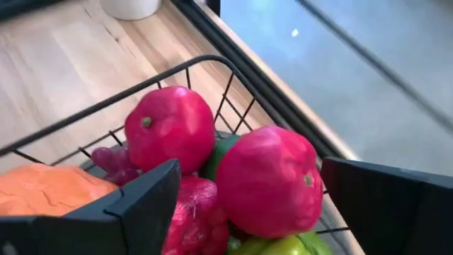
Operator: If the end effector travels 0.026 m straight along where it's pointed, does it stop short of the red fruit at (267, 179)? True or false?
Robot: false
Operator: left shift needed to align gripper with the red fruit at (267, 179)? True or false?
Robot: false
